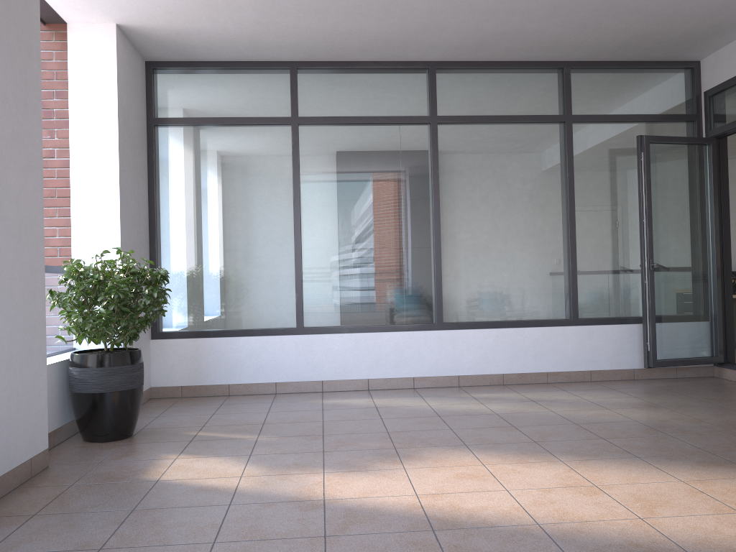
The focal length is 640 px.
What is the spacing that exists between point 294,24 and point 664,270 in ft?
12.2

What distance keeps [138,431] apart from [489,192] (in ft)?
11.5

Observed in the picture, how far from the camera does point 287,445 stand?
3.70 metres

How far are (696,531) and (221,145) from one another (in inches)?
180

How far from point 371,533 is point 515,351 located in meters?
3.57

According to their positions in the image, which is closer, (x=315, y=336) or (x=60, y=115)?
(x=60, y=115)

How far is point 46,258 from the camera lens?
183 inches

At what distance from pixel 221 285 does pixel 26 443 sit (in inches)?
100

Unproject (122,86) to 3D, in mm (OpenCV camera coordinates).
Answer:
(-1861, -1436, 4834)

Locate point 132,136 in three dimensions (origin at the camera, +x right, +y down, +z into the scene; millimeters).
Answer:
(-1870, -1111, 5065)

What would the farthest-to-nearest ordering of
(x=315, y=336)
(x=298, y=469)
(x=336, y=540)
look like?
(x=315, y=336), (x=298, y=469), (x=336, y=540)

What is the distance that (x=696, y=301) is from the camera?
564cm

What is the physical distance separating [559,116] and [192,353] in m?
3.87

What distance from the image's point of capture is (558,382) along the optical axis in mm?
5681

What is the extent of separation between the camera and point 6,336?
2.95 meters

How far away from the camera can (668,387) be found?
532cm

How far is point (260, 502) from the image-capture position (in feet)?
8.95

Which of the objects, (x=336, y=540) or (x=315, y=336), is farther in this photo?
(x=315, y=336)

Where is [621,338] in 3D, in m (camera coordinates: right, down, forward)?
(2.28, 0.56, 5.73)

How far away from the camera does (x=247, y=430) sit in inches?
162

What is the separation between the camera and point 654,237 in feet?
18.2

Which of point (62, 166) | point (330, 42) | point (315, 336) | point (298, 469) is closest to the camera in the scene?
point (298, 469)
